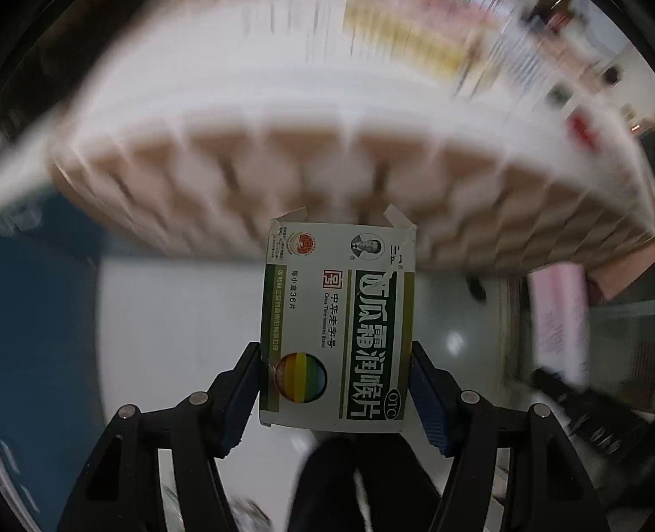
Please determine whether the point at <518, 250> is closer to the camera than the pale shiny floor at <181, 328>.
Yep
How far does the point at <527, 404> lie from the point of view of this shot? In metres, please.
0.71 metres
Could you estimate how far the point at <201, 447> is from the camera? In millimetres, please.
53 millimetres
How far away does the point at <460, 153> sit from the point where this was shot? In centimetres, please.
16 centimetres
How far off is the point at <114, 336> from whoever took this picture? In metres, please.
0.82 metres
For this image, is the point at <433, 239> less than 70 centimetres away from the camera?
Yep
